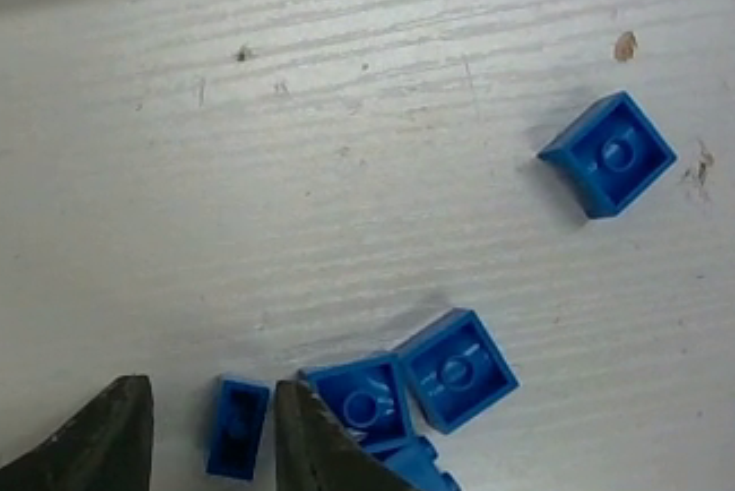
1. Report the depth value at the small blue lego. (in centimeters)
15.3 centimeters
2. What lateral offset separates the small blue lego from the gripper's fingertips, in centimeters?
0.3 centimeters right
